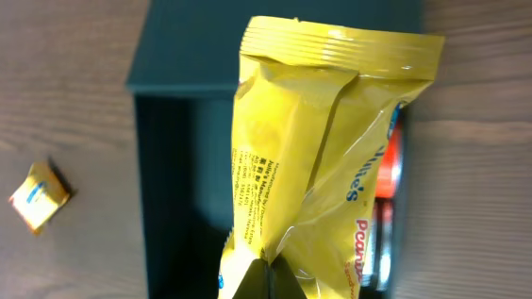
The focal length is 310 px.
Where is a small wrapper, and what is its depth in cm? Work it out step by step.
Pixel: (39, 196)
Edges: (20, 214), (58, 173)
Size in the image = √((58 − 20)² + (214 − 173)²) = 56 px
Actual size ≈ 6.6 cm
Distance from the camera = focal length × actual size ÷ size in the image = 310 × 6.6 ÷ 56 = 36.5 cm
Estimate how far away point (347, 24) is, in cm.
19.0
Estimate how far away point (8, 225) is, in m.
0.424
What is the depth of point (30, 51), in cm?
35.4
